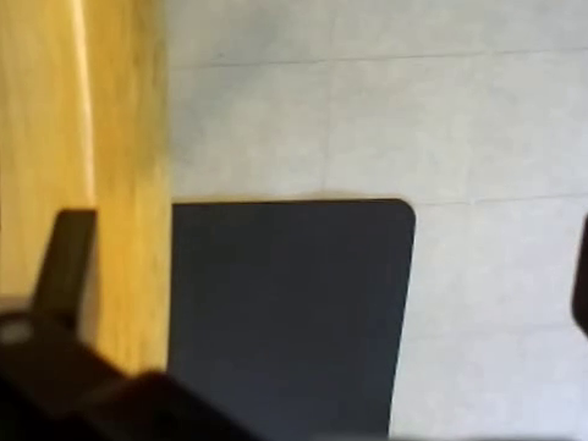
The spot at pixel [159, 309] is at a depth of 0.22 metres.
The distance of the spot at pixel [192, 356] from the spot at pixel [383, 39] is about 0.56 metres.
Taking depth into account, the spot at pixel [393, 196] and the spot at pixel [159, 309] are 1.12 metres apart.
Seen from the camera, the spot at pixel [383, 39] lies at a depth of 1.22 metres.
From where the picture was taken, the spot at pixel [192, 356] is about 1.39 metres away.
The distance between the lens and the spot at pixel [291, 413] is 1.47 metres.
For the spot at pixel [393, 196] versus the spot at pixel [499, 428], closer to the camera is the spot at pixel [393, 196].
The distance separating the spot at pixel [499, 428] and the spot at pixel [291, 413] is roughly 0.35 metres.
